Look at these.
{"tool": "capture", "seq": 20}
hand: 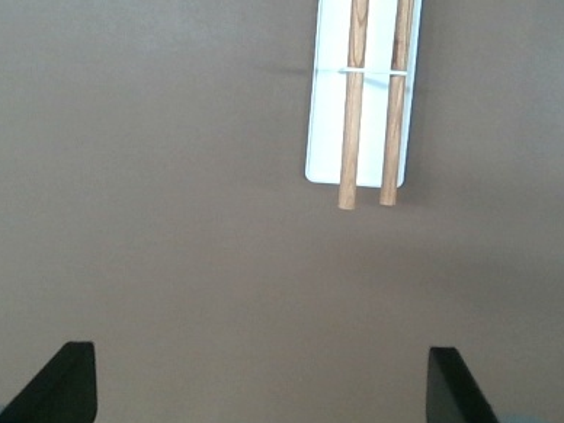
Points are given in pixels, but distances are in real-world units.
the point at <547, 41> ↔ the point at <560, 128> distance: 93 millimeters
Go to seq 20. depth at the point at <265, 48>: 590 millimeters
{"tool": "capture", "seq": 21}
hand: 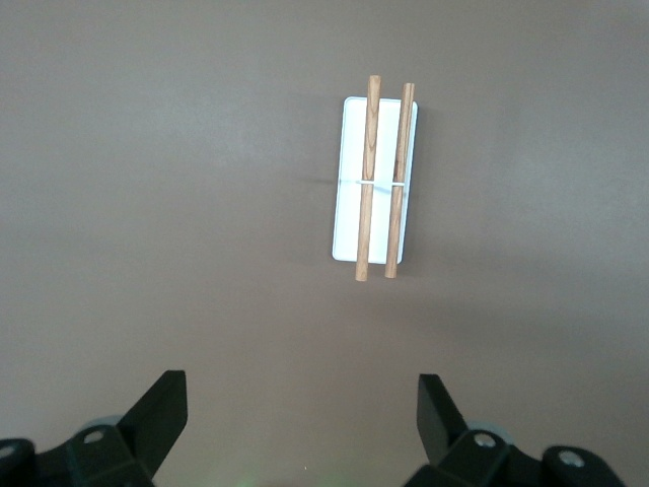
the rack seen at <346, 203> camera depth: 588 millimeters
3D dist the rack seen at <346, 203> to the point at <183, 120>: 274 millimeters
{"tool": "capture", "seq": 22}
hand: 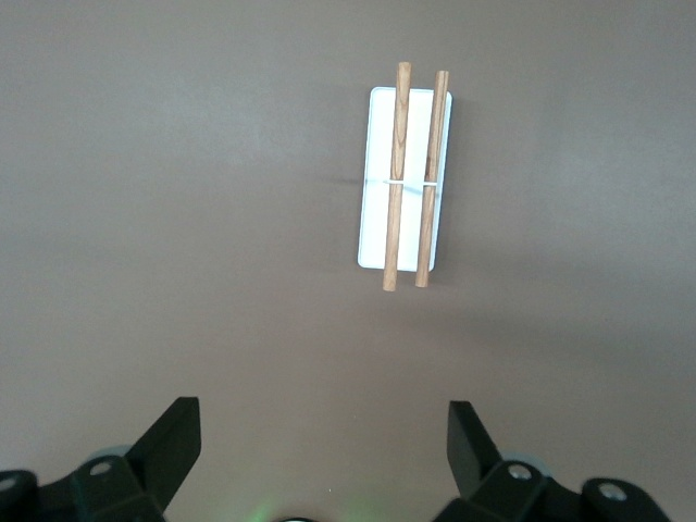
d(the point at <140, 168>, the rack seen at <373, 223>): 335 millimeters
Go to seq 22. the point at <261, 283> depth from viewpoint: 610 millimeters
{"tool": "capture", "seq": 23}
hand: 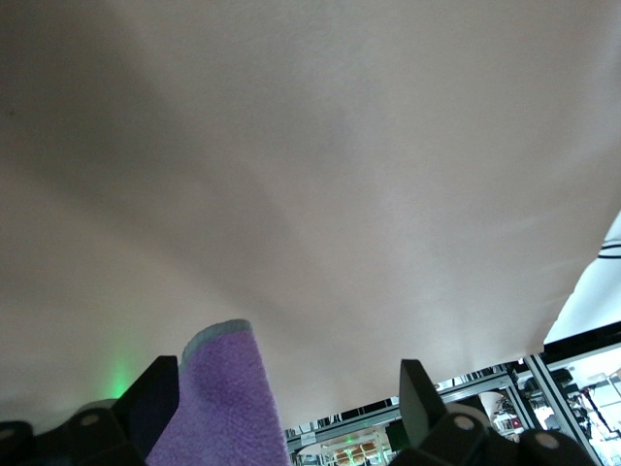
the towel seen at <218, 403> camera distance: 200 millimeters
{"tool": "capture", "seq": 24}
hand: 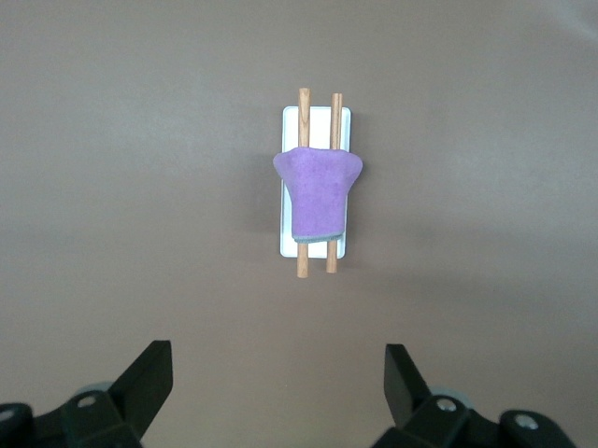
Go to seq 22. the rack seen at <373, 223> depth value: 578 millimeters
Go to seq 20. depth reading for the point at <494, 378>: 651 millimeters
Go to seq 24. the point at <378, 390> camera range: 632 millimeters
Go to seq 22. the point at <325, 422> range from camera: 646 millimeters
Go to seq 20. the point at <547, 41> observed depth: 567 millimeters
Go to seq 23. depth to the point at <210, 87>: 250 millimeters
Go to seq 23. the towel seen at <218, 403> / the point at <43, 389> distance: 553 millimeters
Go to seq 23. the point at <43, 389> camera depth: 582 millimeters
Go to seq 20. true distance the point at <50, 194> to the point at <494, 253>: 501 millimeters
